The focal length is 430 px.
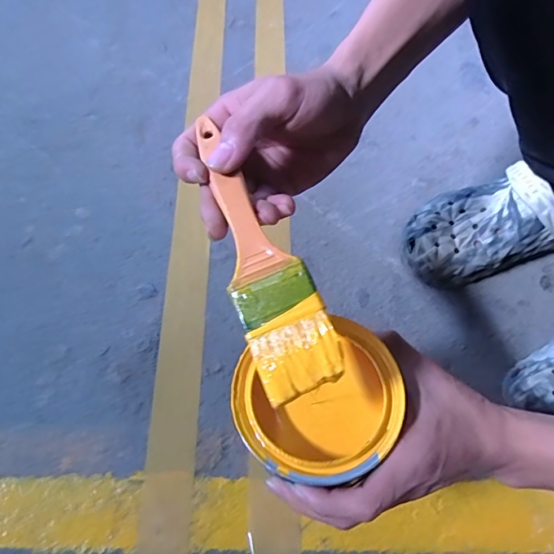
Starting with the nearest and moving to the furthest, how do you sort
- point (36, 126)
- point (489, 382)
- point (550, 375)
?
point (550, 375) → point (489, 382) → point (36, 126)

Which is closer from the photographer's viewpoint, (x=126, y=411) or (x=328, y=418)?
(x=328, y=418)

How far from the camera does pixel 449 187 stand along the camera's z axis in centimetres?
57.3

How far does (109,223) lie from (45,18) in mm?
444

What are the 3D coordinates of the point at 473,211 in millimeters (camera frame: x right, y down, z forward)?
(221, -74, 483)

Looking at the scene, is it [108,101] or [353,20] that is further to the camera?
[353,20]

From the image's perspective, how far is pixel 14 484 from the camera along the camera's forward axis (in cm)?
39.9

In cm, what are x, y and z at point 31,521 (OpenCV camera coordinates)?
(-22.0, 21.9, 38.5)

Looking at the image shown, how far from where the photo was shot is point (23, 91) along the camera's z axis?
0.638 m

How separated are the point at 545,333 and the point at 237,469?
0.362 m

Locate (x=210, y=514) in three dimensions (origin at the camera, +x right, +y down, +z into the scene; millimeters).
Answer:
(-61, 216, 391)

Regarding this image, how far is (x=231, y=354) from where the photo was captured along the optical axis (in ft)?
1.516

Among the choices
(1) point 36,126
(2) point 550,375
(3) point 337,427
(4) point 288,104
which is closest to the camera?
(4) point 288,104

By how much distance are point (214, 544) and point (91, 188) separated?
43.9 centimetres

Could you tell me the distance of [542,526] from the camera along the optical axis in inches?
15.22

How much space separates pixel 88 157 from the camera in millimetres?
587

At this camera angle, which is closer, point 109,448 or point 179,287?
point 109,448

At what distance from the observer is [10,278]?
49.4 cm

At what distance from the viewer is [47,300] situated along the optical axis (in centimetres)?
48.3

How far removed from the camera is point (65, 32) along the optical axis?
27.82 inches

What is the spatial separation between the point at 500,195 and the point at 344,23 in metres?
0.462

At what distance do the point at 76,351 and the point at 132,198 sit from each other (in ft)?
0.681

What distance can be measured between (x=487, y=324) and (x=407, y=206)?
0.175 meters
